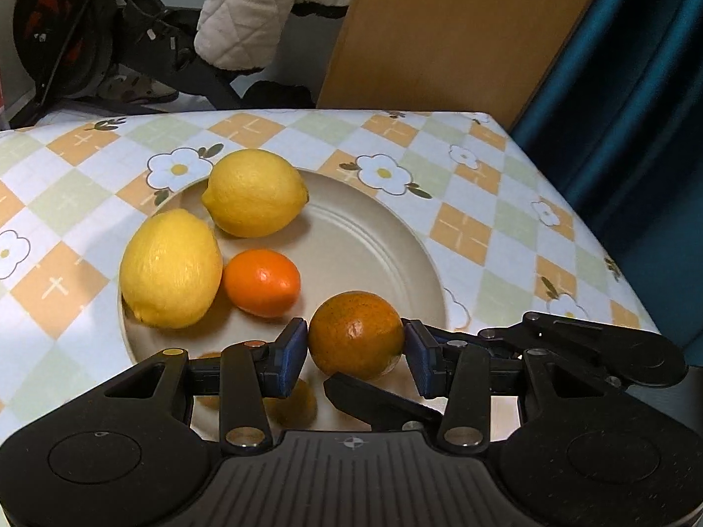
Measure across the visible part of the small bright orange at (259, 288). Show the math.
True span ≈ 3.7 cm
Edge pixels: (251, 314), (272, 250)
Apparent span = √((272 - 251)² + (314 - 250)²) = 67 px
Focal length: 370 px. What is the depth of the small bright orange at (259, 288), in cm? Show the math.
Depth = focal length · true span / apparent span = 370 · 3.7 / 67 = 20.4 cm
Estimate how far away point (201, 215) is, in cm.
23.4
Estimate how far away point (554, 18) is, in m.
0.408
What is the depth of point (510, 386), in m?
0.096
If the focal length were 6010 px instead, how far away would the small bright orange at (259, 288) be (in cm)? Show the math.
Depth = focal length · true span / apparent span = 6010 · 3.7 / 67 = 331.9 cm
